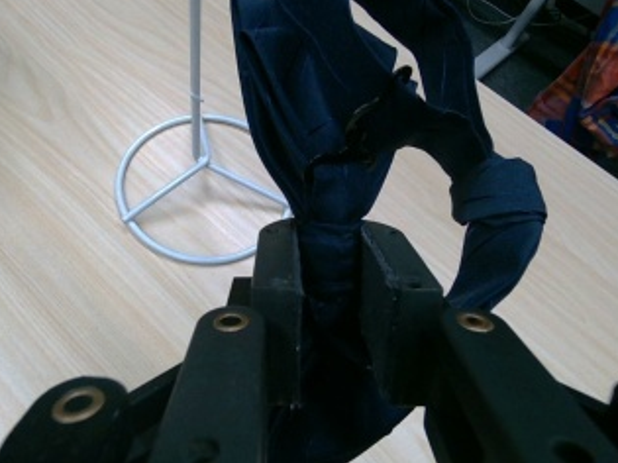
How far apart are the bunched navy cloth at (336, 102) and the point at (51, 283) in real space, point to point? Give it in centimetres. 25.4 cm
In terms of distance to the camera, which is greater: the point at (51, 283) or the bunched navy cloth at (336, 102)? the point at (51, 283)
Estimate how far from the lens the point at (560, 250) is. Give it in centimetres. 37.6 cm
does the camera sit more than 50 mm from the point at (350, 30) yes
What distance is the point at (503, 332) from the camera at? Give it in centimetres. 7.0 cm
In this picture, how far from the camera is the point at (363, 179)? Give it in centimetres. 9.8 cm
